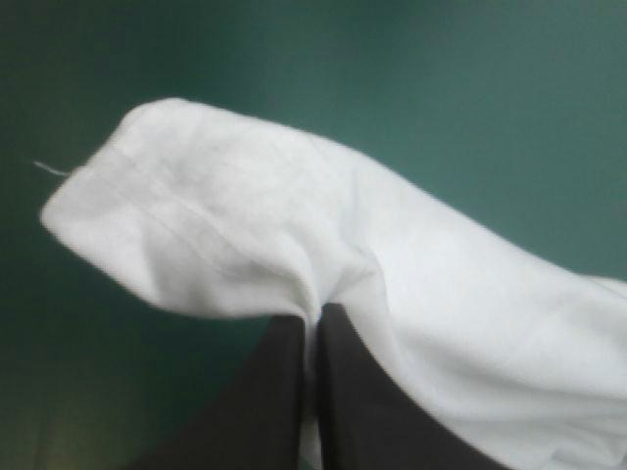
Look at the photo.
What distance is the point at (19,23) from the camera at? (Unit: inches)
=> 15.3 in.
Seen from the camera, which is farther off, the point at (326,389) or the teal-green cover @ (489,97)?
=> The teal-green cover @ (489,97).
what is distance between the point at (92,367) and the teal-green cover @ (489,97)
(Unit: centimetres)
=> 36.2 cm.
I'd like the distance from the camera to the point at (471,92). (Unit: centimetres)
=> 39.7 cm.
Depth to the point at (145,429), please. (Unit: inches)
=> 12.9 in.
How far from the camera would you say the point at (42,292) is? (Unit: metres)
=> 0.349 m.
